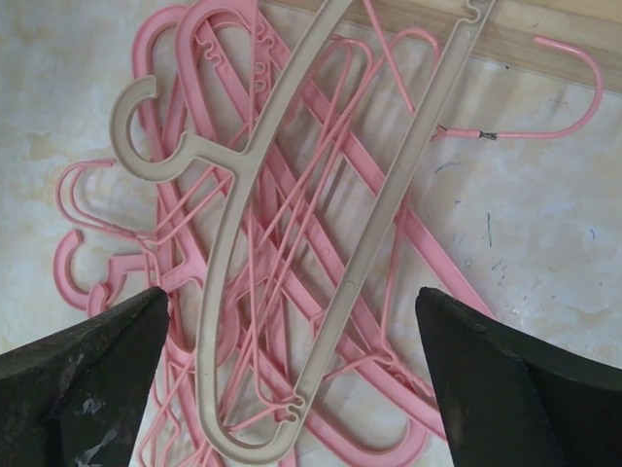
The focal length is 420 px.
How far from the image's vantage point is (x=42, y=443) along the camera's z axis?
7.4 cm

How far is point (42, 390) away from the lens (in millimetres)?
74

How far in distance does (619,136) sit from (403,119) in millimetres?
144

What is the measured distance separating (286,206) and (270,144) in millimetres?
54

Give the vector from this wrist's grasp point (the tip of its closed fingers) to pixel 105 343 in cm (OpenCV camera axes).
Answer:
(-4.3, 0.5, -5.0)

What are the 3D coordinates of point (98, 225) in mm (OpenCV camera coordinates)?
(-196, -8, 384)

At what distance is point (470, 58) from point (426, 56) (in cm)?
3.2

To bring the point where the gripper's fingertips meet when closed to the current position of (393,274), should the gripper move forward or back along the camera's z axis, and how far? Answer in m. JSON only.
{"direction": "forward", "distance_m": 0.169}

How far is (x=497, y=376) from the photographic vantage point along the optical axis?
91mm

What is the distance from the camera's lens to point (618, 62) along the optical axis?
25.1 cm

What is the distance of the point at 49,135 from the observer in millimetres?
400

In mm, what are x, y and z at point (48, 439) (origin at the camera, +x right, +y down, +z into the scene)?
(-49, 38, 76)

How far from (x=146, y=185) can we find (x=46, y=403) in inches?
12.68

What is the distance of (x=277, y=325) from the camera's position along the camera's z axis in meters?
0.34

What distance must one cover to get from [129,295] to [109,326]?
0.967 feet

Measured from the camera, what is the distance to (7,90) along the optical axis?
0.41 m

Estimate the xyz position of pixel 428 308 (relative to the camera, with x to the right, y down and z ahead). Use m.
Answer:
(0.038, 0.025, 0.137)

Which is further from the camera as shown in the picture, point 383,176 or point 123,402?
point 383,176

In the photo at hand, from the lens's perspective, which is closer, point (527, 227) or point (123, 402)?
point (123, 402)

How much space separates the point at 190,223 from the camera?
0.36 meters

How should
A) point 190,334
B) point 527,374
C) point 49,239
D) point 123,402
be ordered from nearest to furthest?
point 527,374, point 123,402, point 190,334, point 49,239

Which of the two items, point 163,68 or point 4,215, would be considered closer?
point 163,68

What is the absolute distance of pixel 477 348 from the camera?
0.10 meters

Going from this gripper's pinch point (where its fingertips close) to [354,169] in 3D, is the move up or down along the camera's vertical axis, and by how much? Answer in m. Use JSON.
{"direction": "up", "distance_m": 0.069}

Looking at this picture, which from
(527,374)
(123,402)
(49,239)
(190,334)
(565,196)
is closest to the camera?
(527,374)

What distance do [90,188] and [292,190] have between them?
198 millimetres

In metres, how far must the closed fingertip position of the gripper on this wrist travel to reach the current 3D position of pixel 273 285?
0.19
